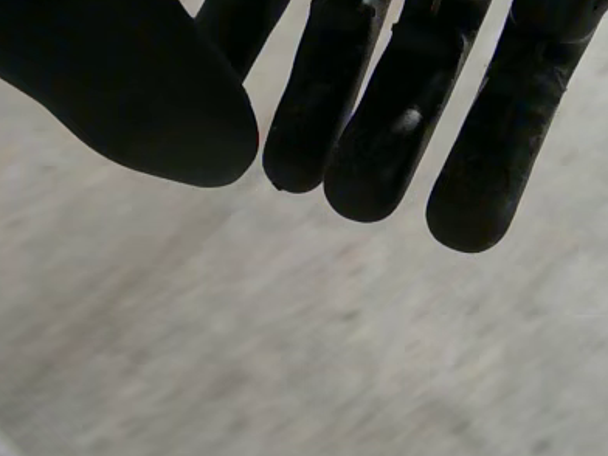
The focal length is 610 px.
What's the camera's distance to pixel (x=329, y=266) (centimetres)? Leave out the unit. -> 55
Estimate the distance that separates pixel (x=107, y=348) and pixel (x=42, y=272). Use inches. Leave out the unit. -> 4
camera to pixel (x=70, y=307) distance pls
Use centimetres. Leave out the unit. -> 54
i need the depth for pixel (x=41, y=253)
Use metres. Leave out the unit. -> 0.56
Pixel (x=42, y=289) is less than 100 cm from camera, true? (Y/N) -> Y
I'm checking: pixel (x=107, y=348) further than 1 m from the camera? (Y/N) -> N
